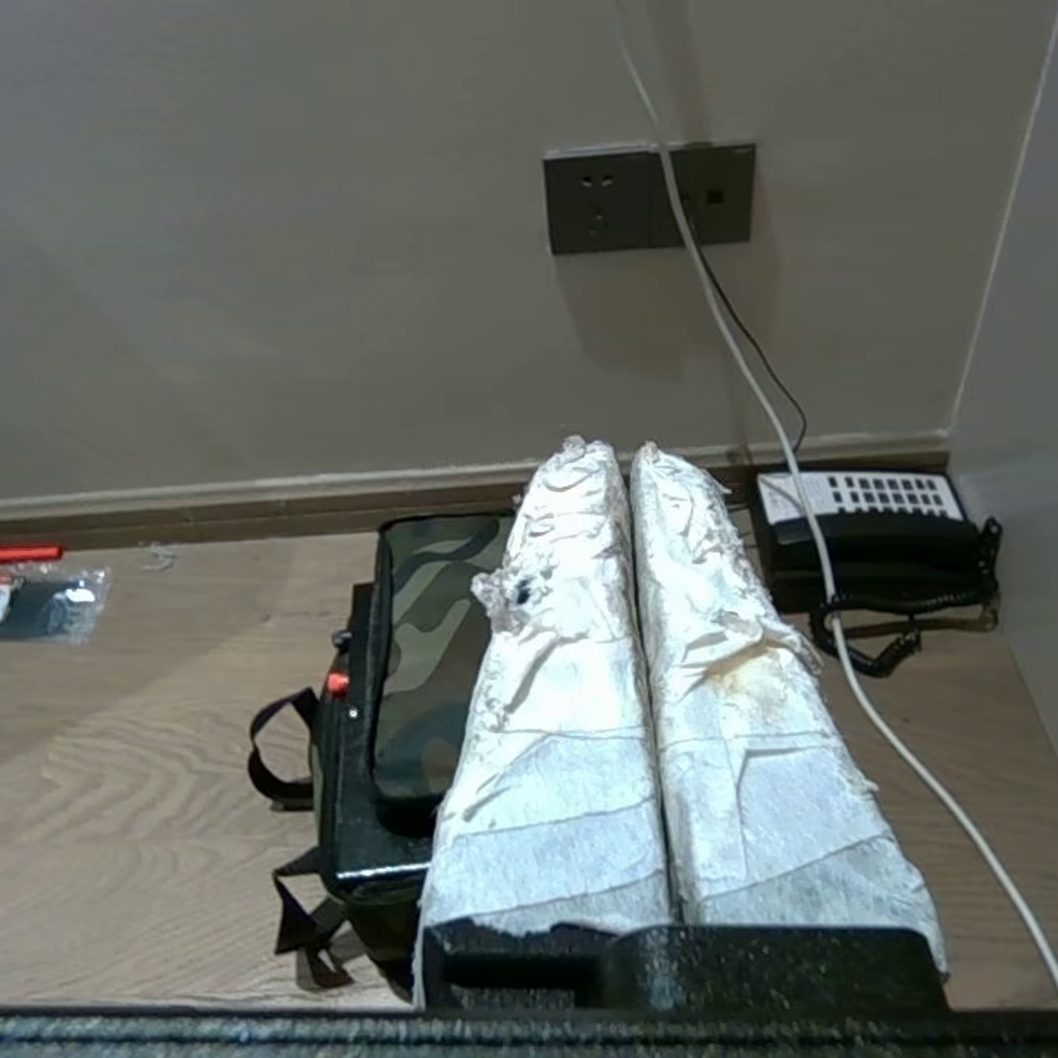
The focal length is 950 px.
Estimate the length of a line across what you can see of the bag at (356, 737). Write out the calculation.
Actual size ≈ 37.0 cm
Edges: (305, 961), (407, 518)
Size in pixels = √((407 - 305)² + (961 - 518)²) = 455 px
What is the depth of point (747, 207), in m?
0.815
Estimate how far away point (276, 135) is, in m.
0.770
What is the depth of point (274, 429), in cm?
99.2
